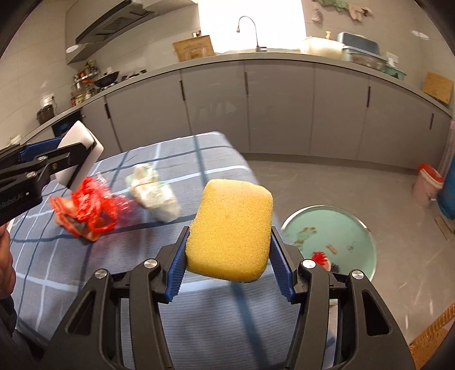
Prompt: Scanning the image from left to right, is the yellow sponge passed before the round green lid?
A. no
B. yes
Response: B

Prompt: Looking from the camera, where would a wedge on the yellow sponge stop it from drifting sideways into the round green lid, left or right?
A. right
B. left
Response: A

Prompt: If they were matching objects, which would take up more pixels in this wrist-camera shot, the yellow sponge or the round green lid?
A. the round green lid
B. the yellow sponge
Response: B

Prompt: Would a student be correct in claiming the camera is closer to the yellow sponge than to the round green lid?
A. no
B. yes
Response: B

